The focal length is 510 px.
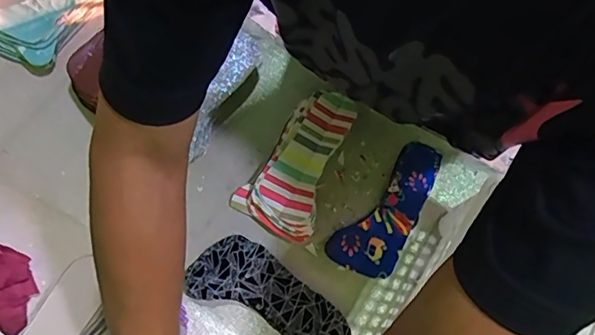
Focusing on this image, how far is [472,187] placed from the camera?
2.049ft

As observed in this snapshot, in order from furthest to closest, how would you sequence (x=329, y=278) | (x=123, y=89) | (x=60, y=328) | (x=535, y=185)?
(x=329, y=278) > (x=60, y=328) > (x=123, y=89) > (x=535, y=185)

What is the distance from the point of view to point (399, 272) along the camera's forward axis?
580 mm

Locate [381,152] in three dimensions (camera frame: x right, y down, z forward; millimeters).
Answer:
(103, -18, 627)

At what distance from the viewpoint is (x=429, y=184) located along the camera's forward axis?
61.3cm

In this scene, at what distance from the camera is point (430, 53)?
33.5 cm

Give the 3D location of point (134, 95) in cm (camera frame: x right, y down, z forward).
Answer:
(-11.0, -4.9, 34.4)

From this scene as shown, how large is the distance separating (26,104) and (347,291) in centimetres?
45.1

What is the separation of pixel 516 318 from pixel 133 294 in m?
0.266

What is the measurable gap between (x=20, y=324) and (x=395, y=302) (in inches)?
16.12

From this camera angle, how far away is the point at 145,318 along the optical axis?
0.389 meters

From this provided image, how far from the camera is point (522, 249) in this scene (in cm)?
26.3

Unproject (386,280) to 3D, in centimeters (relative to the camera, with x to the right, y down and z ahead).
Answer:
(10.1, 12.8, 57.7)

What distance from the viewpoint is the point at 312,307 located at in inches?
21.72

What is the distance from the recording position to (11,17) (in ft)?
2.037

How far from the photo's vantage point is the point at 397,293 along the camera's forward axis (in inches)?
22.59

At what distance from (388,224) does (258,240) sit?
152mm

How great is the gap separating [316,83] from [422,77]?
304 millimetres

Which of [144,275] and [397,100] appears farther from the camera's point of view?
[397,100]

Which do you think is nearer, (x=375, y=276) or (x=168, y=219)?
(x=168, y=219)

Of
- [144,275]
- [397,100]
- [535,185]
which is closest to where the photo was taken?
[535,185]

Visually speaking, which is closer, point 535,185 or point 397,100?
point 535,185

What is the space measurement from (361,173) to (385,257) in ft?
0.344
